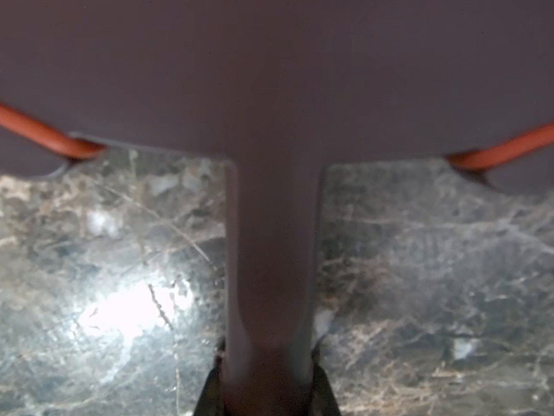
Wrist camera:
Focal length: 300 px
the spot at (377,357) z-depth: 9 centimeters
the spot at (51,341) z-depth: 9 centimeters
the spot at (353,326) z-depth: 9 centimeters
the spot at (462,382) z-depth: 10 centimeters
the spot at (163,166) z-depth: 7 centimeters
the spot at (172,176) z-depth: 7 centimeters
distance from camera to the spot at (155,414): 10 centimeters
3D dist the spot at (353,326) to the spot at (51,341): 9 centimeters
